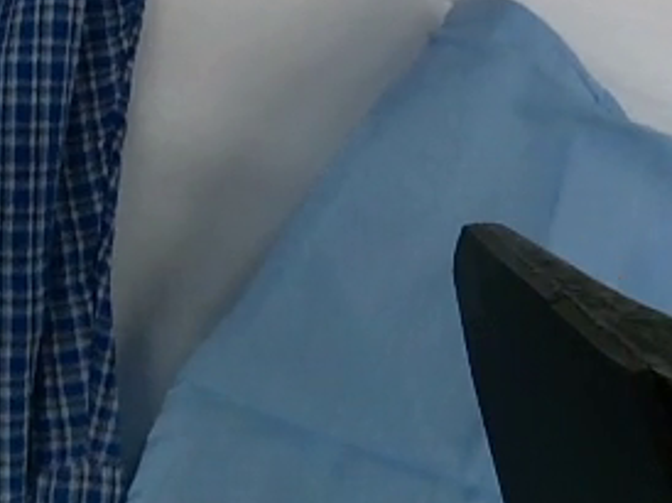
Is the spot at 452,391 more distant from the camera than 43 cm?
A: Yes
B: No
B
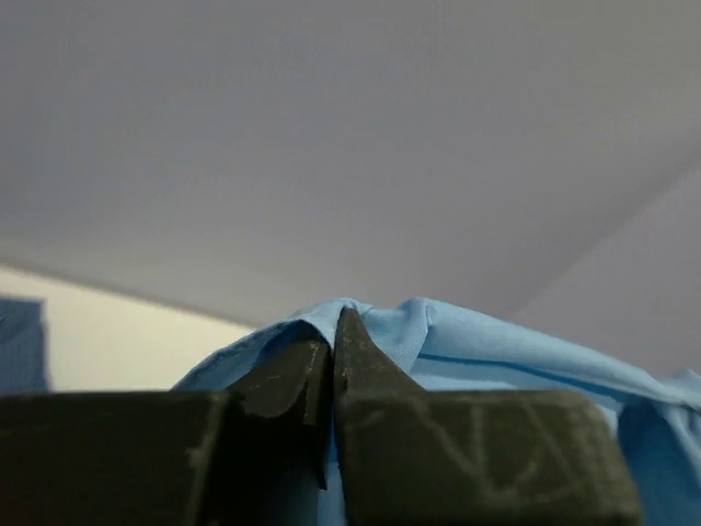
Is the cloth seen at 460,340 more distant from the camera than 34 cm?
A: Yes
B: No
B
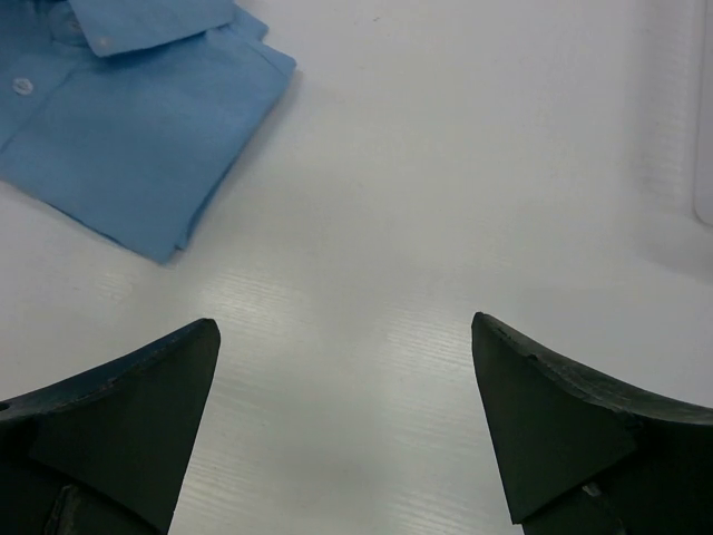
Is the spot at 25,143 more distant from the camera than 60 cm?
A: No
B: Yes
A
